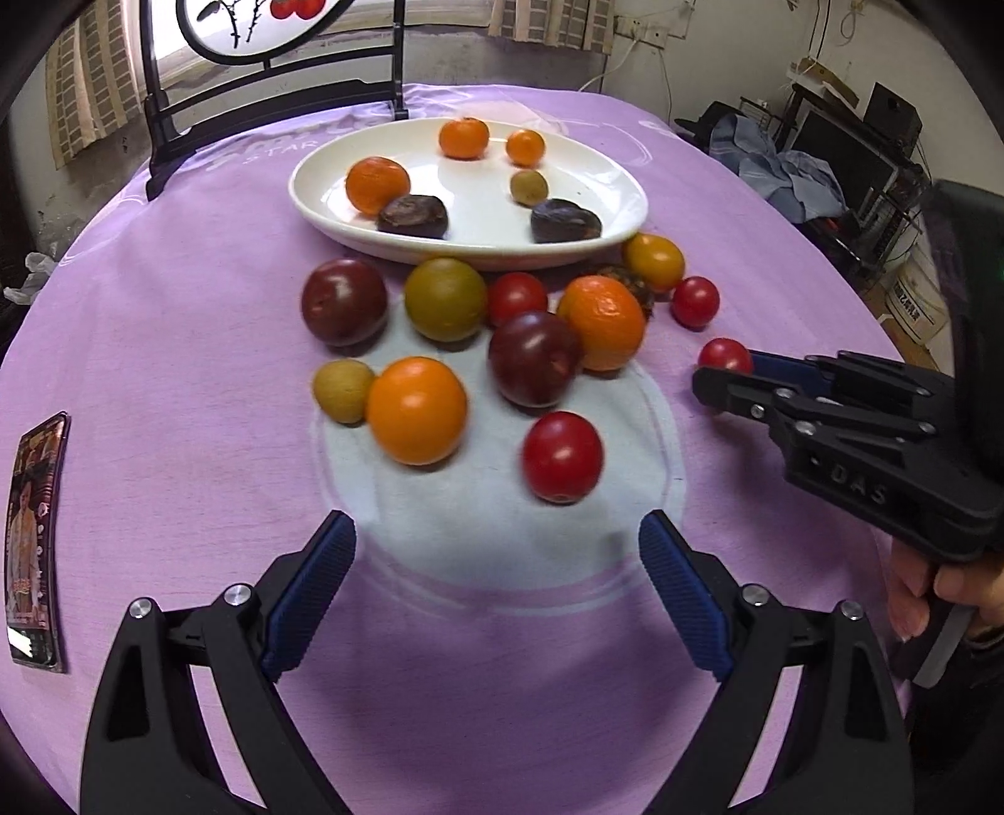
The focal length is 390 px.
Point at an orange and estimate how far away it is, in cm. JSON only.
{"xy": [416, 411], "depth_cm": 12.4}
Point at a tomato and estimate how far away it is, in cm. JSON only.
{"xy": [724, 355], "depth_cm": 15.3}
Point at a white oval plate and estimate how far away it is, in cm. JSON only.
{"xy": [602, 168], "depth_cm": 27.5}
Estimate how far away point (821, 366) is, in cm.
13.2
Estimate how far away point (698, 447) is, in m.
0.160
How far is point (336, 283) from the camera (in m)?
0.149
